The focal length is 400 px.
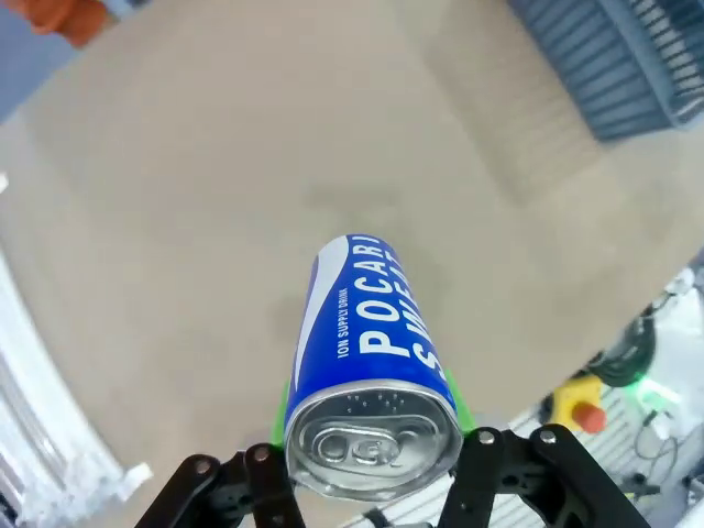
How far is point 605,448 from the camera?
559 mm

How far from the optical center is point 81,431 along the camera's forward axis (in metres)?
0.338

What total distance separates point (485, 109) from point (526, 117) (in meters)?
0.047

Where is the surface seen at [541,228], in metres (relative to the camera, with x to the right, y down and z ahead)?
(0.186, -0.057, 0.374)

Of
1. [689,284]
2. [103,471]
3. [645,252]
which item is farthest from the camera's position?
[689,284]

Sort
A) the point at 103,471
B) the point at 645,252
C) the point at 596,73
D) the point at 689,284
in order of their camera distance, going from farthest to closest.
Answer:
the point at 689,284
the point at 645,252
the point at 103,471
the point at 596,73

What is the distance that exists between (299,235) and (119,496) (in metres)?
0.343

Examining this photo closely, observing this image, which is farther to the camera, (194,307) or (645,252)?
(645,252)

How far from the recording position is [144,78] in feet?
1.061

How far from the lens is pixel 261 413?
36.1 cm

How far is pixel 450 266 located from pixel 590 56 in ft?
0.847

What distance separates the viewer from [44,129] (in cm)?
31.3

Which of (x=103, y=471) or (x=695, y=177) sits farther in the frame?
(x=695, y=177)

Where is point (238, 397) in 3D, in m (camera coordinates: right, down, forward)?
(-0.116, 0.108, 0.358)

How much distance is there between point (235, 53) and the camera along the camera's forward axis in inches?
13.05

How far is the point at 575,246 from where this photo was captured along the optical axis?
0.379m

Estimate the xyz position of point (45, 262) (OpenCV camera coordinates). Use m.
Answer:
(-0.330, -0.023, 0.326)

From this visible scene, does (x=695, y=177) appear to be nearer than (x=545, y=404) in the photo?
Yes

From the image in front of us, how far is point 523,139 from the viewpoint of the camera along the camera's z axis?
366 mm

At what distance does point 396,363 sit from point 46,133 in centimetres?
44.6

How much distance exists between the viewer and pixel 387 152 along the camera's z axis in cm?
35.4

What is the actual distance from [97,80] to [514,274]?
1.577ft

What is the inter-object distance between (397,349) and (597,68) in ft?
1.210
